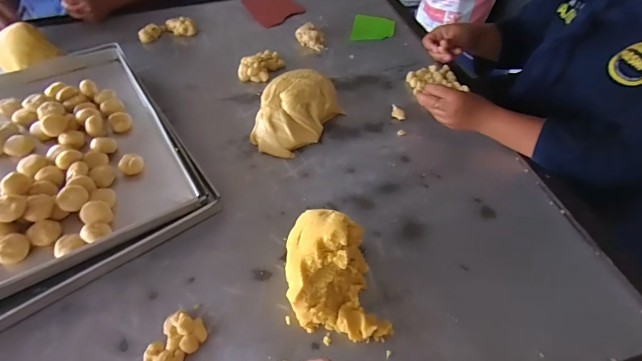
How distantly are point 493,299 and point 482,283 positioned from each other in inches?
1.01

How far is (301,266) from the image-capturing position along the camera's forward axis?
48.3 cm

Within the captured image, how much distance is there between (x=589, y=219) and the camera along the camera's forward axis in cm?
62.7

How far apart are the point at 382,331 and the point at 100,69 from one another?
2.642 feet

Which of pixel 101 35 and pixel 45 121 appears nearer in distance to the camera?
pixel 45 121

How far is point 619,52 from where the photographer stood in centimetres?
63.5

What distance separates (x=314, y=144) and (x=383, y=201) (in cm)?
17.9

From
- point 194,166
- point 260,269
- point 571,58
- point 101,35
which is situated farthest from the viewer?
point 101,35

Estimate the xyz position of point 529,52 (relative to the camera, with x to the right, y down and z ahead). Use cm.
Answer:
(43.4, -26.6, 76.4)

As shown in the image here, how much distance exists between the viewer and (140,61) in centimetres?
90.3

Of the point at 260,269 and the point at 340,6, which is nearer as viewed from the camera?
the point at 260,269

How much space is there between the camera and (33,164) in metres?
0.601

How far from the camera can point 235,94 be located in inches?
31.95

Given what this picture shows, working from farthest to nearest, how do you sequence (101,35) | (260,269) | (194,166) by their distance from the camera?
(101,35) → (194,166) → (260,269)

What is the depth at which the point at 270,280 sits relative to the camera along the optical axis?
543 mm

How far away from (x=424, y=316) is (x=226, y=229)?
0.329 metres

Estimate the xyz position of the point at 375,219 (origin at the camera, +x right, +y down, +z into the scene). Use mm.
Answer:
(91, 64, 610)

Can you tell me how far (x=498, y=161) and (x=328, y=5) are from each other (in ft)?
2.095

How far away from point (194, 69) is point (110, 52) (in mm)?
183

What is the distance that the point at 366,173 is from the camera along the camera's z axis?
2.192 ft

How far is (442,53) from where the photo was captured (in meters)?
0.749

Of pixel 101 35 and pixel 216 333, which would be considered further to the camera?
pixel 101 35

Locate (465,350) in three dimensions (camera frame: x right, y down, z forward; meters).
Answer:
(0.186, 0.220, 0.477)
